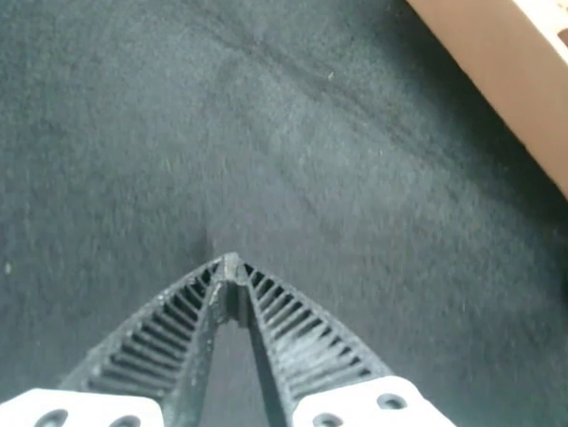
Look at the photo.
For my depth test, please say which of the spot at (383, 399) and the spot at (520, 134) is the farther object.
The spot at (520, 134).
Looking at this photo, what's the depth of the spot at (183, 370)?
Approximately 8.4 centimetres.
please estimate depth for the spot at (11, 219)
Approximately 13.8 centimetres.
